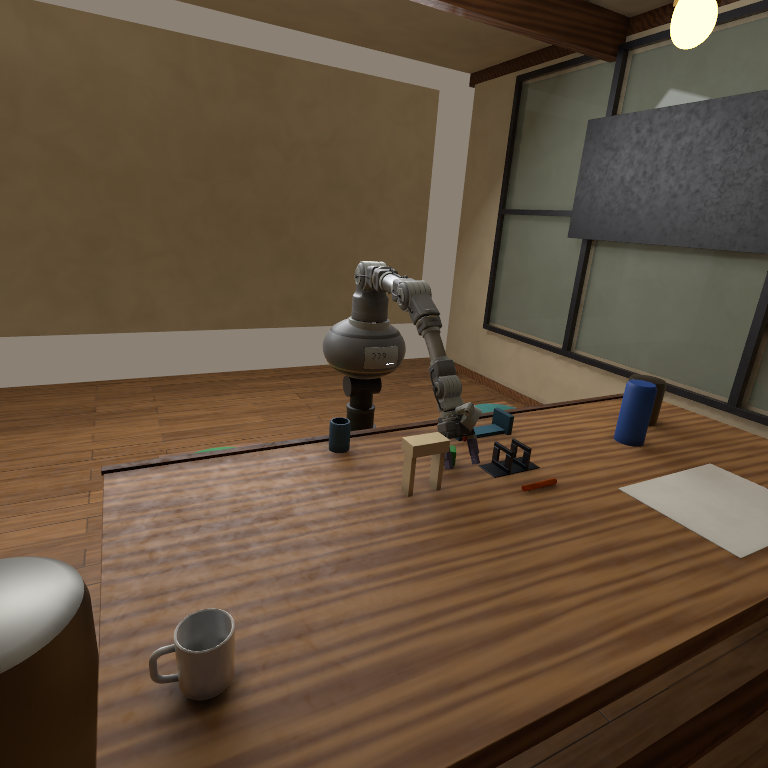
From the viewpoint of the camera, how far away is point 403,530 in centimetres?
118.0

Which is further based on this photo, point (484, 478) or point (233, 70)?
point (233, 70)

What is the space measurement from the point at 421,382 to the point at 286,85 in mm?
3942

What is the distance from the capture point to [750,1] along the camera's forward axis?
266.9 cm

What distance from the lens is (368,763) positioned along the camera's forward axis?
669mm

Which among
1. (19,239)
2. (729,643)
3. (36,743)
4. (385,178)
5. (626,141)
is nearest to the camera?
(36,743)

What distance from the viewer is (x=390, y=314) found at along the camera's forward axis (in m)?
7.443

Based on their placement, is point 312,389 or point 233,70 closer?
point 312,389

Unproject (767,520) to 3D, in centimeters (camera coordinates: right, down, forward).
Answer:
(103.2, 36.7, 133.4)

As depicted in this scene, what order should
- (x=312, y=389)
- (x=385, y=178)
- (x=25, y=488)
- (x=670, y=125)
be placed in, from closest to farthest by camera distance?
(x=25, y=488)
(x=670, y=125)
(x=312, y=389)
(x=385, y=178)

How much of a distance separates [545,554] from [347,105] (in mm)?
6463

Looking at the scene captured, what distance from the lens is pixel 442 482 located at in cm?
141.3

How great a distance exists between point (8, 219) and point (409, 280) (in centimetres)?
535.7

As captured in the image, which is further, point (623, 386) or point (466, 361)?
point (466, 361)

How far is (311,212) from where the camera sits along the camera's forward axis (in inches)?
253.31

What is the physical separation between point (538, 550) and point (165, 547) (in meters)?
0.828

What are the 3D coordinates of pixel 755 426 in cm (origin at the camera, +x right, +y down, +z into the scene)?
(211.4, 24.2, 282.2)

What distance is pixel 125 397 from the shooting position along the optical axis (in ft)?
12.923

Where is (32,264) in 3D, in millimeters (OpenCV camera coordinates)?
(-3726, -1267, 5256)

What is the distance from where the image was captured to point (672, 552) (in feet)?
3.845

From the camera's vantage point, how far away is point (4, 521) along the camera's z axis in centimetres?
234.7

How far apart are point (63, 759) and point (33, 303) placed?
17.995 feet

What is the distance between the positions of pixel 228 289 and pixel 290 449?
5.190 m
